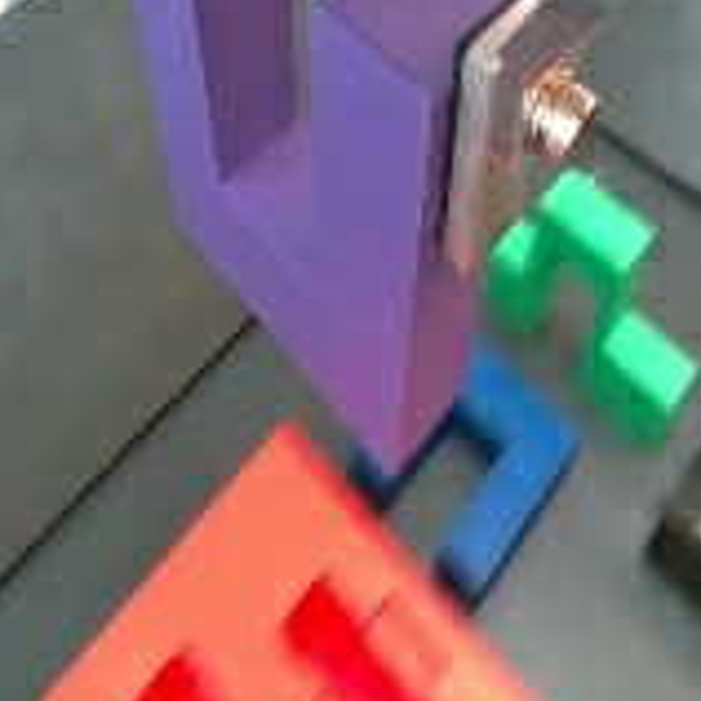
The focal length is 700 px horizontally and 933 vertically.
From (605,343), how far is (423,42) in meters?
0.34

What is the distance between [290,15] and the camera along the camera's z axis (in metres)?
0.20

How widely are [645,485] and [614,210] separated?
0.13 meters

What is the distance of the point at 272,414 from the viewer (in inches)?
18.49

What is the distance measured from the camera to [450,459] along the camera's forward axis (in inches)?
17.76

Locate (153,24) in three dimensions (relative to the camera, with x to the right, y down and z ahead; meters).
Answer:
(-0.055, -0.068, 0.191)

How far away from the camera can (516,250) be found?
46.9 centimetres

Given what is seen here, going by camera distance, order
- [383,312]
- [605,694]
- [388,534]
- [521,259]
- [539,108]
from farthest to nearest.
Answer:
[521,259], [388,534], [605,694], [383,312], [539,108]

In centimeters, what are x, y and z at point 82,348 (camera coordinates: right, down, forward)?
(-16.6, -0.1, 43.5)

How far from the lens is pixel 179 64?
190 millimetres

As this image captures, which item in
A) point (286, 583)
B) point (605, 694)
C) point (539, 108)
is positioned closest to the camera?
point (539, 108)

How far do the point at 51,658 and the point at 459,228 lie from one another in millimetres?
357

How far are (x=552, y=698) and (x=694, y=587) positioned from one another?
9.5 cm

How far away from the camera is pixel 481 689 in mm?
336

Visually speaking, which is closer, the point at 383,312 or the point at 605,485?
the point at 383,312

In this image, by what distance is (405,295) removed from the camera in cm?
15.5

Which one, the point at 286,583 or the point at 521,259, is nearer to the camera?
the point at 286,583

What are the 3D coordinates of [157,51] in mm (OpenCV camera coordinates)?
(-55, -65, 198)

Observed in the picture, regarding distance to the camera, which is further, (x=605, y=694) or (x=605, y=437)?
(x=605, y=437)

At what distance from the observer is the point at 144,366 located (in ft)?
1.50

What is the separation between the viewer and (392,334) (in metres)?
0.17

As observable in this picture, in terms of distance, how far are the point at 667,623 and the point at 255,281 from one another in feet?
1.02

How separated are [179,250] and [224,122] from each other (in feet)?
0.91
